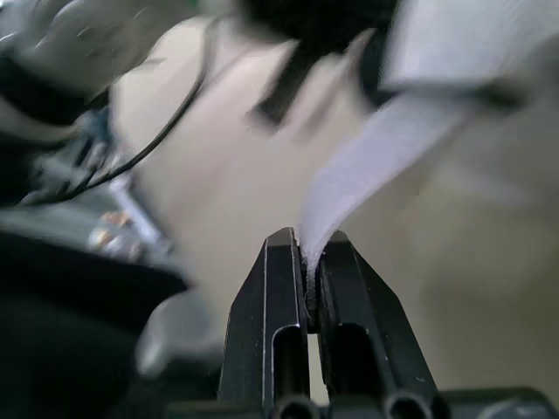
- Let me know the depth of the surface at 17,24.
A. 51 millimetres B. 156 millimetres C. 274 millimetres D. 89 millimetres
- B
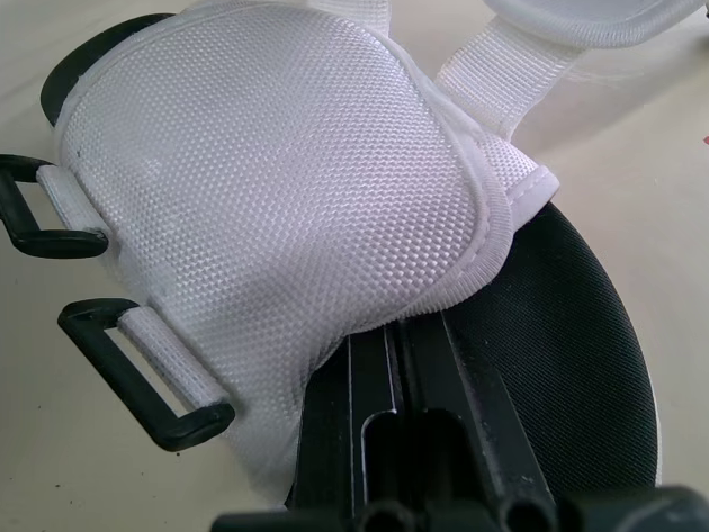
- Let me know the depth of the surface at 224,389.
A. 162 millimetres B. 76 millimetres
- B
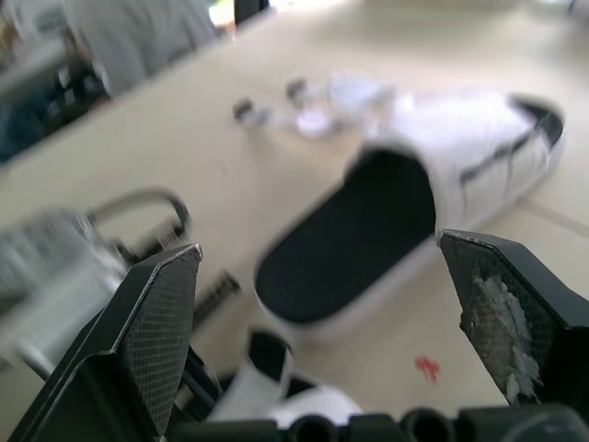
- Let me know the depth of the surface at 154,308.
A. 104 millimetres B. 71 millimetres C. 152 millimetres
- B
